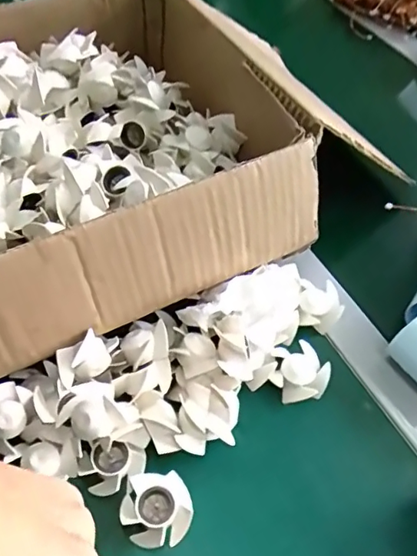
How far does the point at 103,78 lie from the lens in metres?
0.457

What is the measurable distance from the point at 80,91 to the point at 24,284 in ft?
0.765

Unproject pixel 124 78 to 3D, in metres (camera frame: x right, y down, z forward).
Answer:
(-0.076, -0.181, 0.471)

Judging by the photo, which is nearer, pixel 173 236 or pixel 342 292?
pixel 173 236

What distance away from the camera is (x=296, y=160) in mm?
356

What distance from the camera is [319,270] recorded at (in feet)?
1.443

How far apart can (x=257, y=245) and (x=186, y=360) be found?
0.318ft

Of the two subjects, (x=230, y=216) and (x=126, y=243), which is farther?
(x=230, y=216)

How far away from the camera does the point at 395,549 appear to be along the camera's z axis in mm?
328

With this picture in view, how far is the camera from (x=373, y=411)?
0.397m

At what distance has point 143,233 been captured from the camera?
32.1cm

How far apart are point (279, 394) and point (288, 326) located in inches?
2.02

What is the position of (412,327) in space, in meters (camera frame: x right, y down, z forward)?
(0.145, 0.035, 0.376)

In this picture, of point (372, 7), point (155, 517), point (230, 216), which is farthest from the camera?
point (372, 7)

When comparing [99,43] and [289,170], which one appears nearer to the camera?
[289,170]

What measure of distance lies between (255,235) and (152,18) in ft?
0.956

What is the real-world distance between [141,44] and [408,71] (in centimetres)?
39.5

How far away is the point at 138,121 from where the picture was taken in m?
0.447

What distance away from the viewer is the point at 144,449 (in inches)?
13.18

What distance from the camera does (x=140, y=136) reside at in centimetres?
46.7

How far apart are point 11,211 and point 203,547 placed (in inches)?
10.00

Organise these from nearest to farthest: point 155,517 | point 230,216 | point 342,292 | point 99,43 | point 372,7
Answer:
point 155,517, point 230,216, point 342,292, point 99,43, point 372,7

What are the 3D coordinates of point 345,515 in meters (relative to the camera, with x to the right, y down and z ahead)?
(0.089, 0.154, 0.338)
